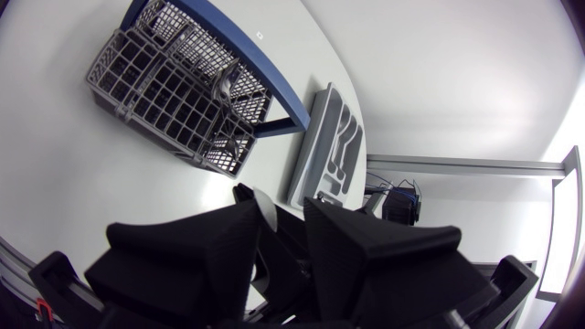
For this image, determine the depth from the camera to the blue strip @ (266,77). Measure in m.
0.159 m
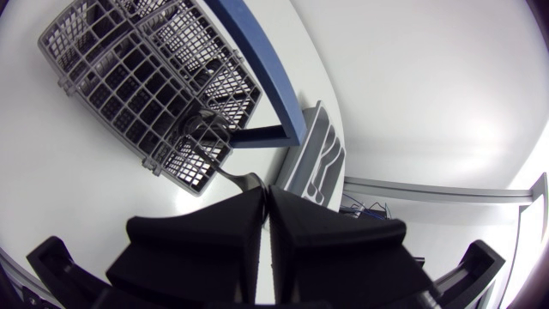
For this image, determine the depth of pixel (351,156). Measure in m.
1.077 m
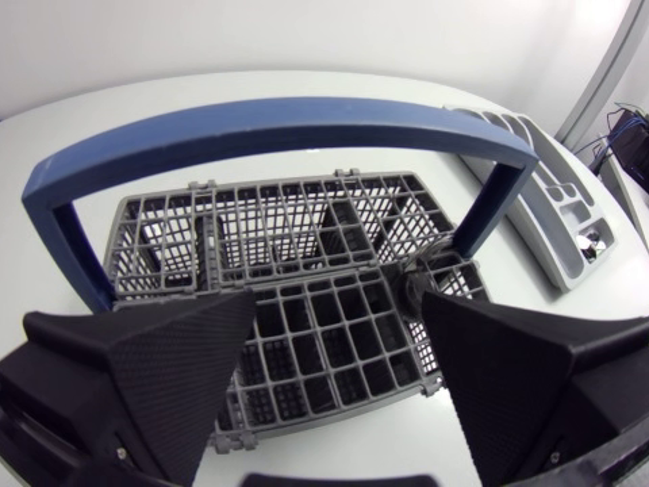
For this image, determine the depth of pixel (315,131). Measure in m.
0.076 m
